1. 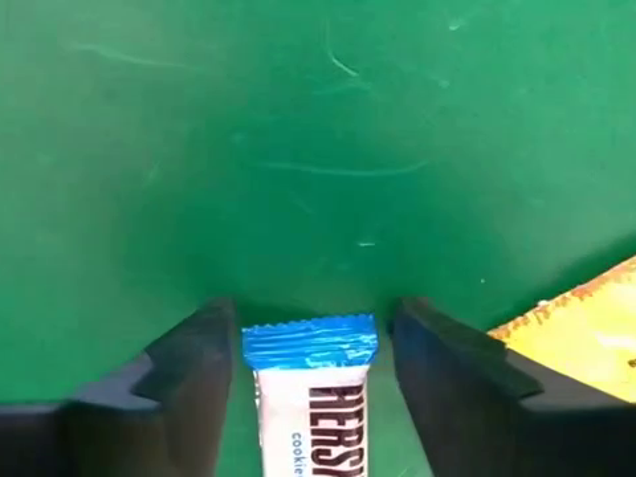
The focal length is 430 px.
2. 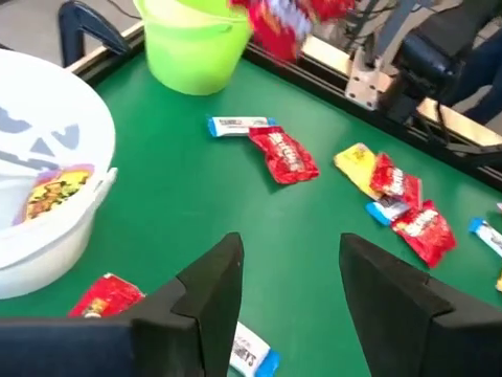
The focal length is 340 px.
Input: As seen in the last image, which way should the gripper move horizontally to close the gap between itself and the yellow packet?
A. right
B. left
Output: B.
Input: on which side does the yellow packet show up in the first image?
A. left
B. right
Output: B.
